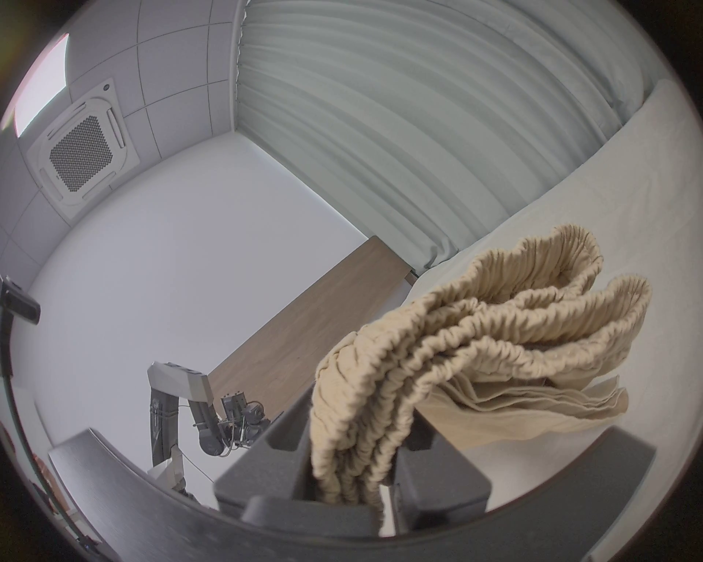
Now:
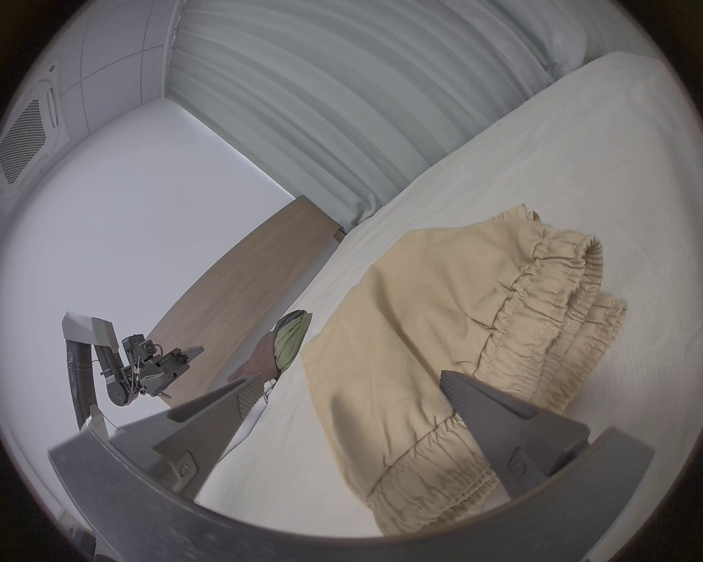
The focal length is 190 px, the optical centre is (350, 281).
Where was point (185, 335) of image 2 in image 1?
[258, 368]
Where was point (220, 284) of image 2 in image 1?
[297, 323]
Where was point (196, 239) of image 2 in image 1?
[273, 275]
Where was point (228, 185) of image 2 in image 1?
[304, 223]
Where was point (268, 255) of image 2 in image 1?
[343, 296]
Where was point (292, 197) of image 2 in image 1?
[365, 237]
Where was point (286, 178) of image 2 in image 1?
[360, 218]
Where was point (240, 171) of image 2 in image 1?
[314, 209]
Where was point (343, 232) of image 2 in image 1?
[414, 274]
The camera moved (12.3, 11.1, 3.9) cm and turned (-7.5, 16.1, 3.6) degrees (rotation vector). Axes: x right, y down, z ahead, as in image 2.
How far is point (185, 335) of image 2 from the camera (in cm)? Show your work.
Match in image 1: (258, 368)
Lens distortion: too large to triangulate
Depth ~ 71.3 cm
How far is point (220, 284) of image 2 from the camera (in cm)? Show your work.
Match in image 1: (297, 323)
Lens distortion: too large to triangulate
Depth ~ 88.1 cm
